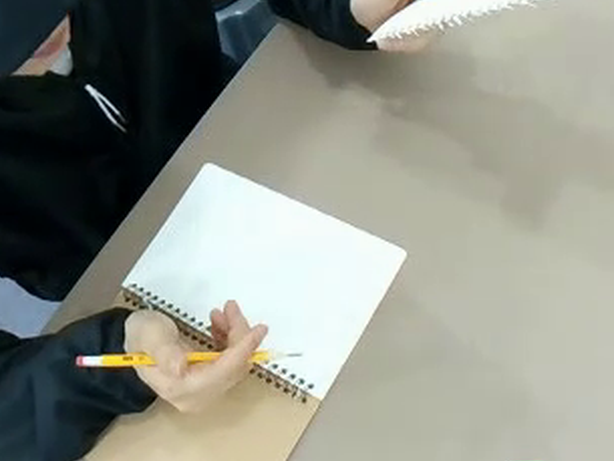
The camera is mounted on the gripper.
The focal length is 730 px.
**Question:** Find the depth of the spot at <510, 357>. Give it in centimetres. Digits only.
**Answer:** 53.7

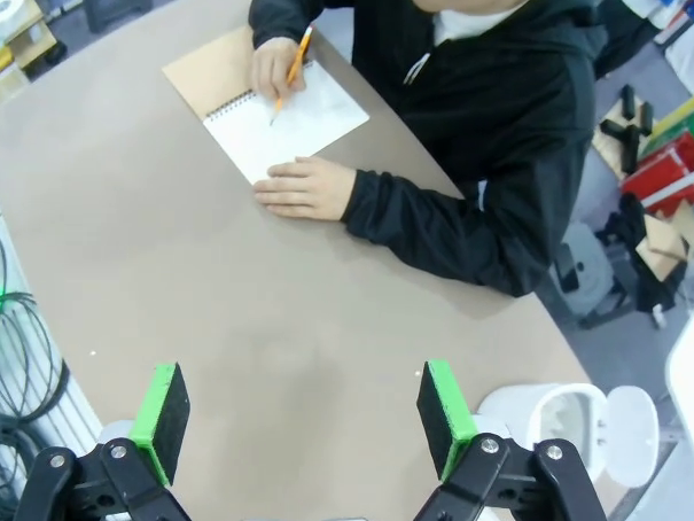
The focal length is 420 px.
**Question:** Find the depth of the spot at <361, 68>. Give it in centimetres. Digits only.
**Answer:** 68.8

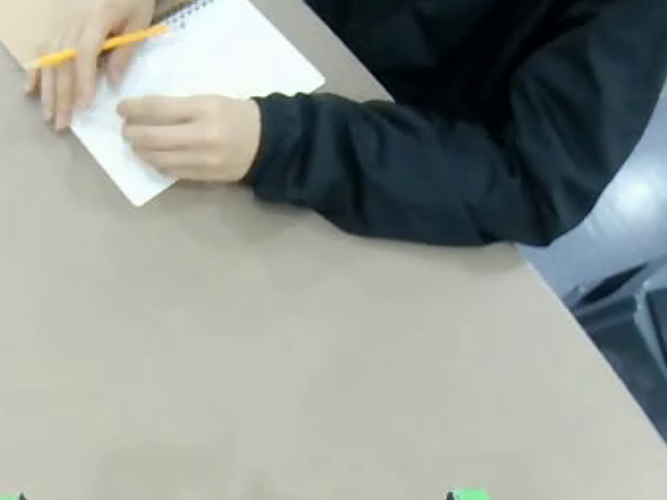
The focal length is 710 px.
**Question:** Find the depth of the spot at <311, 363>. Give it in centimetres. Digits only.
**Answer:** 54.6

